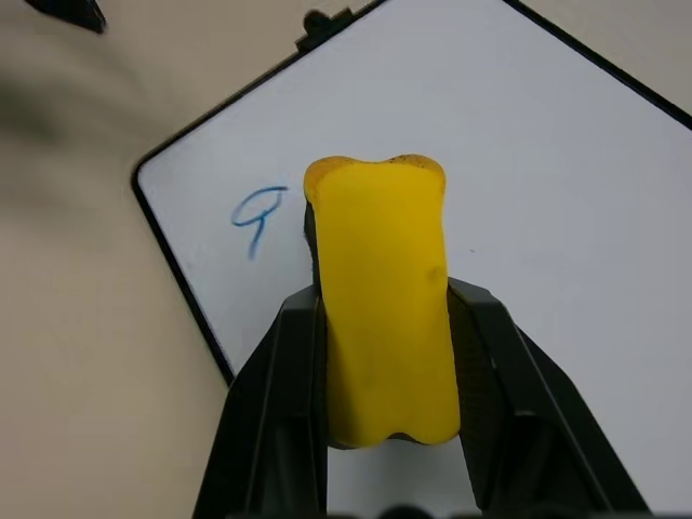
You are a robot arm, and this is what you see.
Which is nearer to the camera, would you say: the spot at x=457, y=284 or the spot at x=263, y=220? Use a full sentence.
When the spot at x=457, y=284 and the spot at x=263, y=220 are compared by distance to the camera, the closer is the spot at x=457, y=284.
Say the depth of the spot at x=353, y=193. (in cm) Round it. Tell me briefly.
The depth at the spot at x=353, y=193 is 9 cm.
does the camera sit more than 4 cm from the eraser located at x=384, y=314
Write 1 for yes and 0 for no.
1
